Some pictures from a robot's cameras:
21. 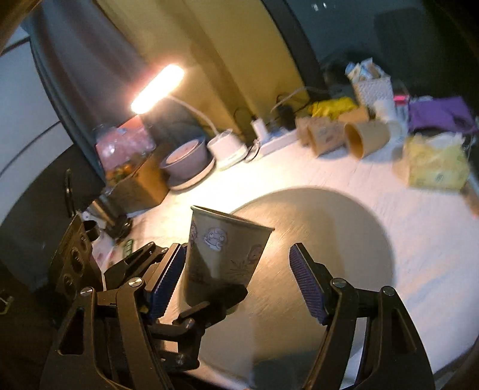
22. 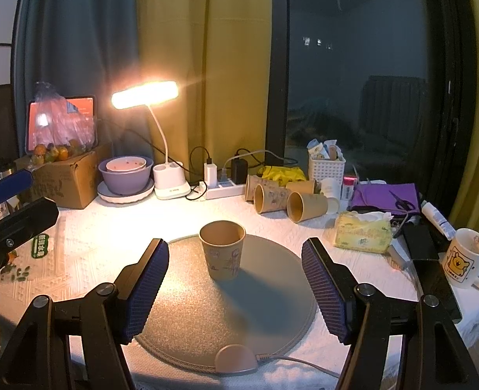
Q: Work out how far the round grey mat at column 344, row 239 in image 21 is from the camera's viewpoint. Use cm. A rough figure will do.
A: 21cm
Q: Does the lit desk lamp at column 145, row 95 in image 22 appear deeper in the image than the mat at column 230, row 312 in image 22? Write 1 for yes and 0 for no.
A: 1
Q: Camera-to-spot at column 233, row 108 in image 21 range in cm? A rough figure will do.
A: 50cm
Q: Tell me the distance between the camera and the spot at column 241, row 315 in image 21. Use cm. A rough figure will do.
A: 20cm
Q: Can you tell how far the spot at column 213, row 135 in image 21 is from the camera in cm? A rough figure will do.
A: 57cm
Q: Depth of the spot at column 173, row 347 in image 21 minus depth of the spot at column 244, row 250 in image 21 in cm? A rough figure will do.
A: 5cm
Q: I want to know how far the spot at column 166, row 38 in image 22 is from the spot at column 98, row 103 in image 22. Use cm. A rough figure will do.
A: 32cm
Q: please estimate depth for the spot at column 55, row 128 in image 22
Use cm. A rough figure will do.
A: 52cm
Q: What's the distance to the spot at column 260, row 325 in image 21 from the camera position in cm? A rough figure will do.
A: 18cm
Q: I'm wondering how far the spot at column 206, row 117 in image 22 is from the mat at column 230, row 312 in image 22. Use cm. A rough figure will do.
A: 52cm
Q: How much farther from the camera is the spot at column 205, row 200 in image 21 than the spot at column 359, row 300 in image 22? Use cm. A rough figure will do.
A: 38cm
